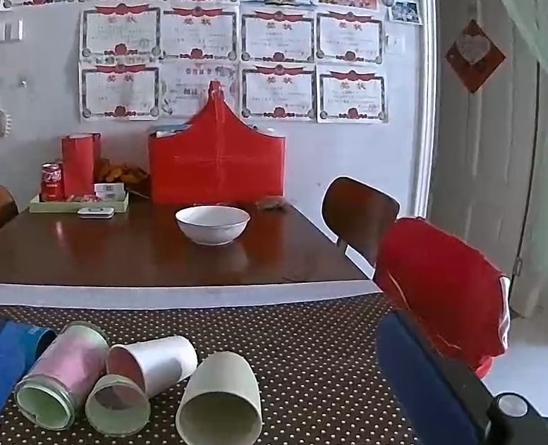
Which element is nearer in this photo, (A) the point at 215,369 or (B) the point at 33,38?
(A) the point at 215,369

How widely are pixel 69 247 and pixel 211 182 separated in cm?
53.6

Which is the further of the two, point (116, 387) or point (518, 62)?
point (518, 62)

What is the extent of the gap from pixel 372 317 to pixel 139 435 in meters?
0.423

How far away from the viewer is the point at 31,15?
4.063ft

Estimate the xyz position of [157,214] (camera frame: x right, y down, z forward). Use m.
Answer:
(-0.334, -0.024, 1.224)

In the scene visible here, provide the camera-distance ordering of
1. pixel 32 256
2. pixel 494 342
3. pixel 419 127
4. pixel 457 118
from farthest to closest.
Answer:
pixel 457 118 → pixel 419 127 → pixel 32 256 → pixel 494 342

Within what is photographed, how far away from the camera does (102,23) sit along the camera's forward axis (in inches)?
51.67

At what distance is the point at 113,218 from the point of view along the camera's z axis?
1.168 metres

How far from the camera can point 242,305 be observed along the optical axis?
28.35 inches

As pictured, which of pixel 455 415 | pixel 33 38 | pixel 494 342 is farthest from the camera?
pixel 33 38

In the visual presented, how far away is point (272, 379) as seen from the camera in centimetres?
52.8

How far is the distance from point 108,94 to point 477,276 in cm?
127.4

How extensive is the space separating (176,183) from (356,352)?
35.09 inches

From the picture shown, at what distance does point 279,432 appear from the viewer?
1.431ft

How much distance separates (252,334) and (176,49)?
1.126 m

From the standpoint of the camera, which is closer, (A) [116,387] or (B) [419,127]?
(A) [116,387]

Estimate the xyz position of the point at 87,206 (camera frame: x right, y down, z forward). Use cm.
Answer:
(-54.7, -4.5, 119.8)

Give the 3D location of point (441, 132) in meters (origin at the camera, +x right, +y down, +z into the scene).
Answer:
(1.091, -0.553, 2.605)

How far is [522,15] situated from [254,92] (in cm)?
138.0

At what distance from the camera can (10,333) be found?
9.7 cm

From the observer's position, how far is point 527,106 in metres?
2.048

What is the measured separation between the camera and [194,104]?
4.820 ft
